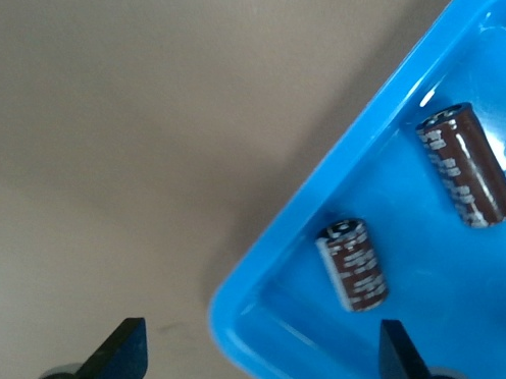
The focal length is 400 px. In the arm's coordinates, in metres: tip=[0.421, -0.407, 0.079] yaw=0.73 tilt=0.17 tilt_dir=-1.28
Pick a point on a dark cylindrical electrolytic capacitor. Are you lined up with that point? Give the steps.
Dark cylindrical electrolytic capacitor: pixel (453, 137)
Going straight down, the gripper lands at: (279, 264)
Gap right in the picture ≈ 0.089 m
Gap up in the picture ≈ 0.077 m
Picture right, in the arm's axes = (cos(yaw), sin(yaw)) = (cos(0.73), sin(0.73)) = (0.745, 0.667)
Picture up, in the arm's axes = (-sin(yaw), cos(yaw)) = (-0.667, 0.745)
Move = gap right × picture right + gap up × picture up = 0.089 × (0.745, 0.667) + 0.077 × (-0.667, 0.745) = (0.015, 0.117) m
Target = tip + move = (0.421, -0.407) + (0.015, 0.117) = (0.436, -0.290) m
Length of the move = √(0.015² + 0.117²) = 0.118 m
Lined up (within 0.02 m)? 0.118 ≥ 0.02, so no
